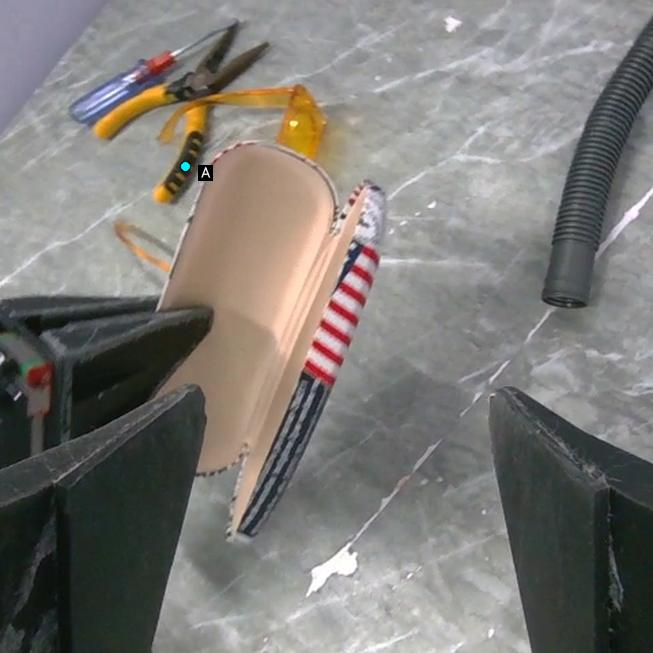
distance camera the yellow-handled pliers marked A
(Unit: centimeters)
About 44.2 centimeters.

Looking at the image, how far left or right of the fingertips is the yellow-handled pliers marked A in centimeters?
13.4 centimeters left.

